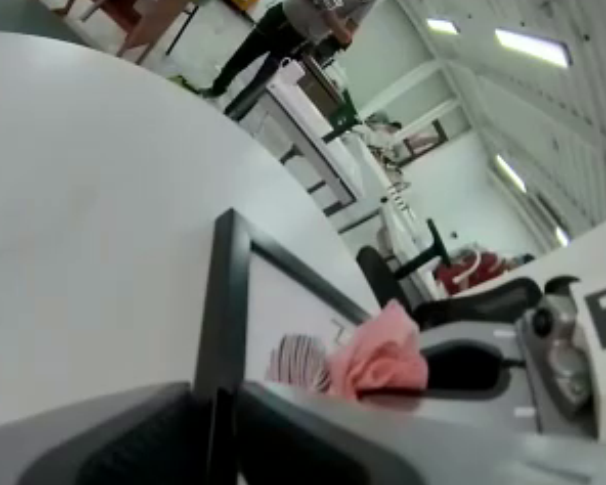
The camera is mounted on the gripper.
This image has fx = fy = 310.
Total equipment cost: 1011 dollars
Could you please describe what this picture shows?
A tilted view from a gripper shows a white table with a dark-framed white board, a pink cloth and a striped bunched item, with a person standing and cluttered desks in a bright room behind.
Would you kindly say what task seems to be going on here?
The gripper seems to be handling or moving bunched fabric items around a dark-framed white board on a table.
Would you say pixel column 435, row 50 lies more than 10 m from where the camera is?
no
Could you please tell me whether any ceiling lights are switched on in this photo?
Yes, several are on.
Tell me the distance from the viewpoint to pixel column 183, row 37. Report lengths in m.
Roughly 2.58 m.
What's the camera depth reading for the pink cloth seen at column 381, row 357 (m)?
Maybe 0.17 m.
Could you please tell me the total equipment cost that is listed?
1011 dollars
